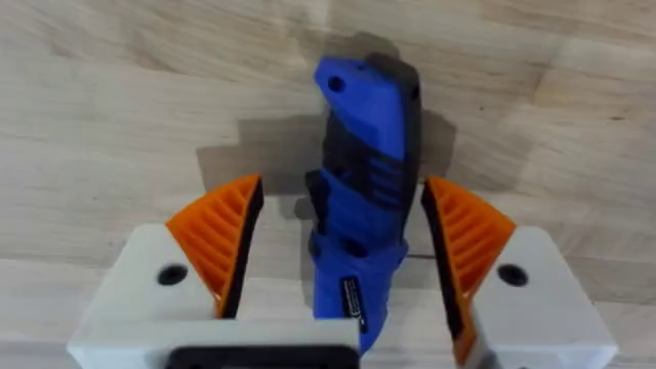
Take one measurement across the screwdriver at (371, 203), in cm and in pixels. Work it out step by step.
Actual size ≈ 5.1 cm
Edge pixels: (312, 199), (409, 207)
Size in the image = √((409 − 312)² + (207 − 199)²) = 97 px
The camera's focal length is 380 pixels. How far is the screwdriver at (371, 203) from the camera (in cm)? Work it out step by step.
Distance from the camera = focal length × actual size ÷ size in the image = 380 × 5.1 ÷ 97 = 20.0 cm
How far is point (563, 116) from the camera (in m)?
0.185
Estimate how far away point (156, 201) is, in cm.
19.4
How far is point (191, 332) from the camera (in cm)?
10.3
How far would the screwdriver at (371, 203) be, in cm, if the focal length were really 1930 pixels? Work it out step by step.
Distance from the camera = focal length × actual size ÷ size in the image = 1930 × 5.1 ÷ 97 = 101.5 cm
